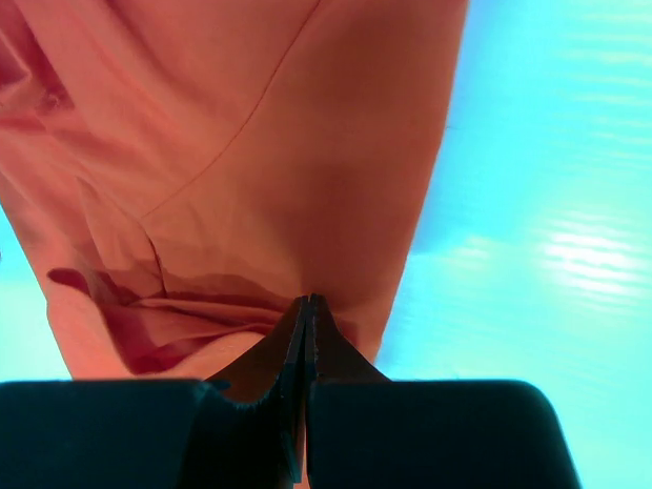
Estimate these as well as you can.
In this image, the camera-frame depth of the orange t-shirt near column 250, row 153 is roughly 14 centimetres.
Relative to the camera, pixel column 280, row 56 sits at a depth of 12 centimetres.
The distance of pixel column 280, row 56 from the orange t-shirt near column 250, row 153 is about 3 centimetres.
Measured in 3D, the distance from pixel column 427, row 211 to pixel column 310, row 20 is 7 centimetres.
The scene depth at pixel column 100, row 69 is 14 centimetres.
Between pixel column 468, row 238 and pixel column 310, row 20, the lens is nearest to pixel column 310, row 20.
